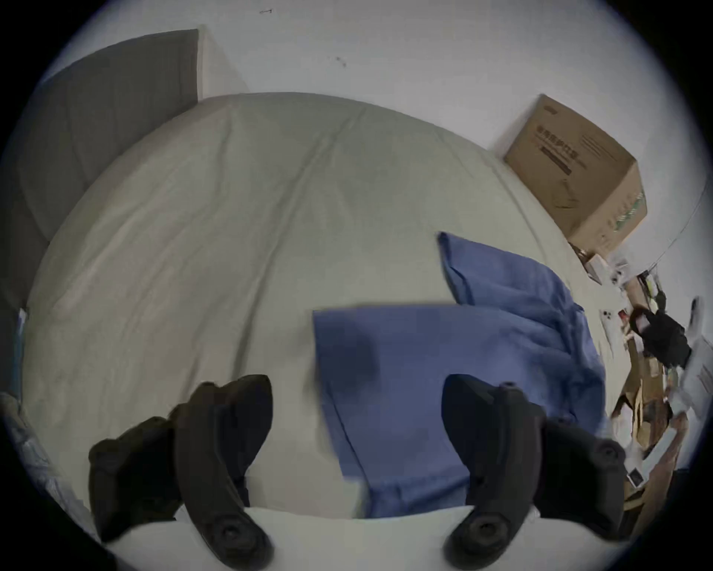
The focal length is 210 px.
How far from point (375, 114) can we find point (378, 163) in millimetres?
416

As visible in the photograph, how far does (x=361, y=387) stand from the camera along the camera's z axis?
135 millimetres

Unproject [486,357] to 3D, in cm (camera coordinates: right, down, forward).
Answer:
(12.0, 6.6, 16.6)

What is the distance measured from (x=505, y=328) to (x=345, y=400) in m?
0.179

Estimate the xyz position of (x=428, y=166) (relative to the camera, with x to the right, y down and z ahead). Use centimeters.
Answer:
(14.5, -24.5, 37.0)

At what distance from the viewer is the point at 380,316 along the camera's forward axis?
0.541ft

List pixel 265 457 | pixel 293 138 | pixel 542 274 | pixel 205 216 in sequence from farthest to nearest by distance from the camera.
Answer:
pixel 293 138
pixel 542 274
pixel 205 216
pixel 265 457

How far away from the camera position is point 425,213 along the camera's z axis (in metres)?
0.266

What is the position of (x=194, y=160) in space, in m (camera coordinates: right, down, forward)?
(-0.255, -0.199, 0.226)

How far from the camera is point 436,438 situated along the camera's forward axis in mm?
122

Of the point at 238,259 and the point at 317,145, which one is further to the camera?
the point at 317,145

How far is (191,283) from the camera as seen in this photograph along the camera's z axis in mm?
141

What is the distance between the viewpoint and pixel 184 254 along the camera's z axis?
15.1cm

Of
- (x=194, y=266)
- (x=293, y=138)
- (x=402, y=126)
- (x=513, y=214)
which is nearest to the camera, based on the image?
(x=194, y=266)

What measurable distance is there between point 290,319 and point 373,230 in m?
0.128

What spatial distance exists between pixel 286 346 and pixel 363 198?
0.194 metres

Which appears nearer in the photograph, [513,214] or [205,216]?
[205,216]

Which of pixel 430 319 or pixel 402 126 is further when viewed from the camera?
pixel 402 126

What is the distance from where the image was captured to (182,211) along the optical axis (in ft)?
0.572

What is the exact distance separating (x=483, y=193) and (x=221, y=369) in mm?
534

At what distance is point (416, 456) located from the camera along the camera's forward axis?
0.114 m

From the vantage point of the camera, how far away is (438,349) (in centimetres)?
16.0

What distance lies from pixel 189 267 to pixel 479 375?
0.276m
